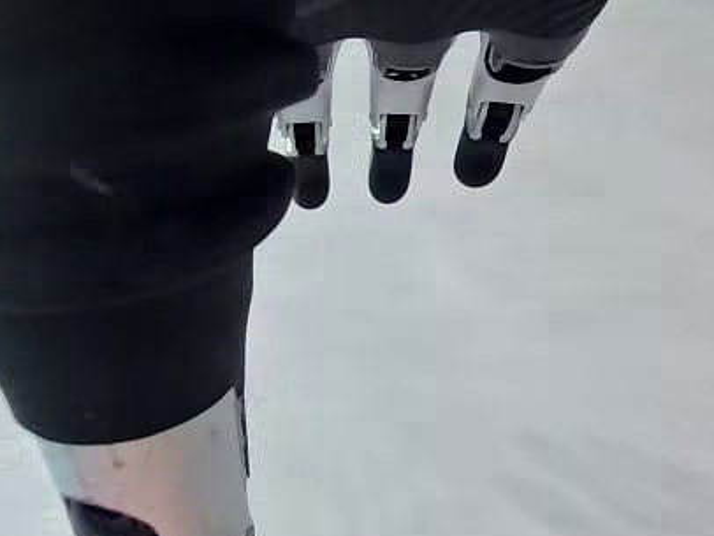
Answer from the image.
What is the true 3D distance from the point at [25, 424] to the point at [90, 394]?
[1] 1.2 centimetres [2] 2.5 centimetres
1
What's the depth of the point at [495, 2] in this frame?
[1] 6.4 centimetres [2] 3.0 centimetres
1
Would you say the point at [25, 424] lies more than 3 centimetres from where the camera is?
[1] Yes [2] No
1
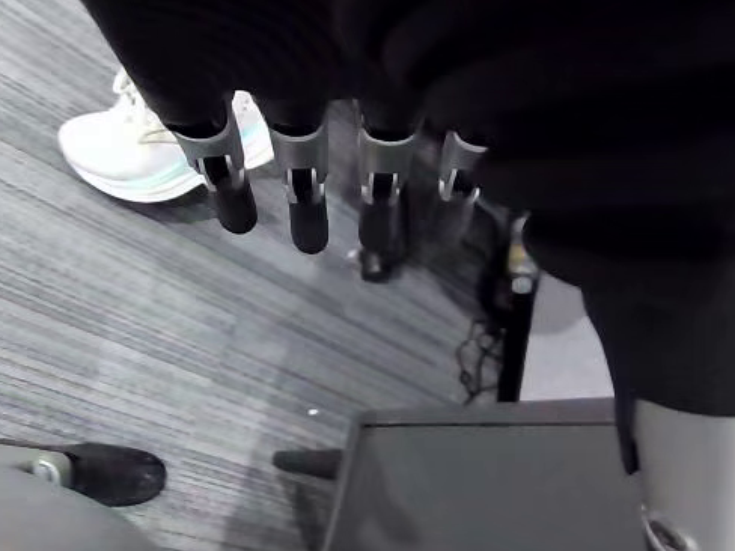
What is the true 3D distance from the point at [23, 423] to the point at [410, 253]?
[1] 60.7 centimetres [2] 27.9 centimetres [3] 132.0 centimetres
1
What's the depth of the point at [23, 423] in this frame?
[1] 26.5 centimetres [2] 54.4 centimetres
2
Would you say the point at [47, 163] lies more than 90 centimetres from where the camera is?
[1] Yes [2] No
2
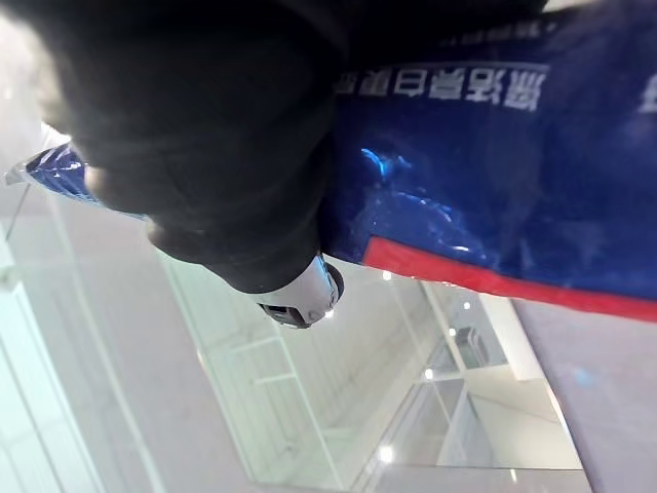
What is the true 3D distance from the point at [306, 127] to the point at [330, 115]?
0.8 centimetres.
What's the depth of the point at [356, 113] in this frame?
[1] 6.6 centimetres [2] 14.4 centimetres [3] 31.3 centimetres
1
Would you say the point at [427, 222] lies more than 14 centimetres from where the camera is?
[1] No [2] Yes
1
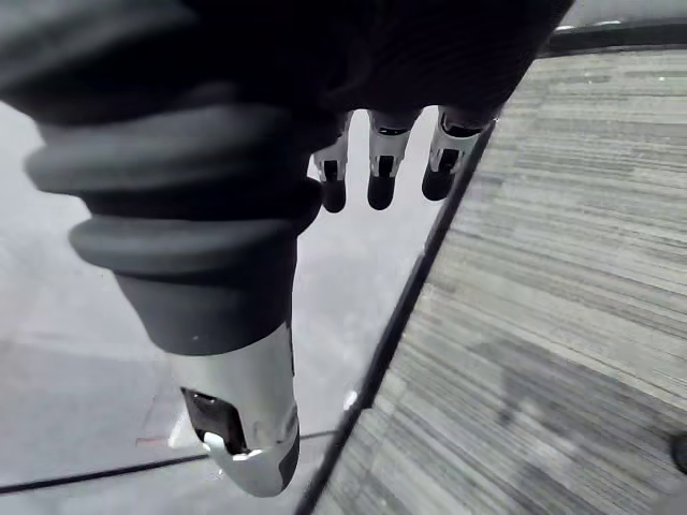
What is the true 3D distance from the point at [465, 364] to the point at [620, 44]?
[1] 65.9 centimetres [2] 144.6 centimetres [3] 30.0 centimetres
1
What's the depth of the point at [509, 270] in this frame?
[1] 93.4 centimetres [2] 65.5 centimetres [3] 133.3 centimetres [4] 45.9 centimetres
2
Would you say the point at [354, 89] lies more than 4 centimetres from where the camera is?
[1] Yes [2] No
1
